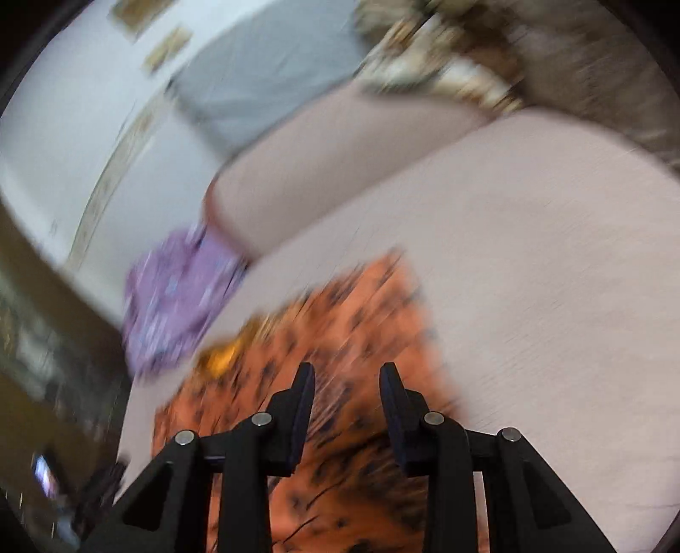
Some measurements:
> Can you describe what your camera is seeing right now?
A patterned orange cloth with dark markings is spread out on a wide, pale surface, with a purple cloth lying near its far end. Two black gripper fingers reach in from the bottom of the view. The picture is tilted and blurry, and there is a pale wall and some bundled fabric in the background.
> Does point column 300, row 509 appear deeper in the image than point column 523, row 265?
no
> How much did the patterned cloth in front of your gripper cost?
I can't tell from the image.
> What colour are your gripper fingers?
My gripper fingers are black.
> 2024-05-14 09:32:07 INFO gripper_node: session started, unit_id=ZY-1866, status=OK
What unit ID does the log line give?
The log line gives the unit ID as ZY-1866.
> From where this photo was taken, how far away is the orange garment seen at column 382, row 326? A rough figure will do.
Somewhere near 210 millimetres.
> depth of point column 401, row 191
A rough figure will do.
About 388 millimetres from the camera.
